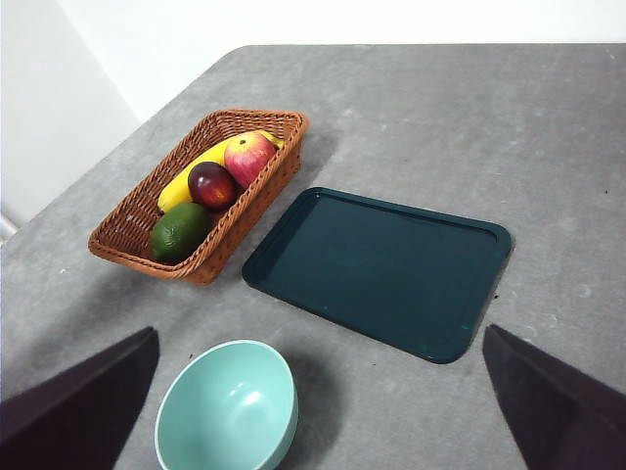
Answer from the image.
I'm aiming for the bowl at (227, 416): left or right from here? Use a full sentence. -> To bring the tool in line with the bowl at (227, 416), nudge it left.
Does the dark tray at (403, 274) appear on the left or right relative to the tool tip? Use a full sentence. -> The dark tray at (403, 274) lies to the gripper's right.
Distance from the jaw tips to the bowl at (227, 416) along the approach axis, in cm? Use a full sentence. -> Counting only the direction the gripper points, the bowl at (227, 416) is ahead of the jaw tips by 21.2 cm.
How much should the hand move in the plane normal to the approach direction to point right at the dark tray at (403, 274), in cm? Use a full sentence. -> Aligning the claw with the dark tray at (403, 274) in the gripper's frame takes 8.5 cm right and 13.2 cm down.
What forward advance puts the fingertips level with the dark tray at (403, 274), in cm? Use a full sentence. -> The approach-axis offset between the TCP and the dark tray at (403, 274) is 30.5 cm.
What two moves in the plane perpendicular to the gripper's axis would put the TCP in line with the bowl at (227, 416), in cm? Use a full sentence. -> The sideways and vertical offset from the gripper's axis to the bowl at (227, 416) is 8.6 cm left and 22.9 cm down.
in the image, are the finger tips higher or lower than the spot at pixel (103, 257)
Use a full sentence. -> The finger tips are lower in the image.
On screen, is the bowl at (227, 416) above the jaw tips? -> No.
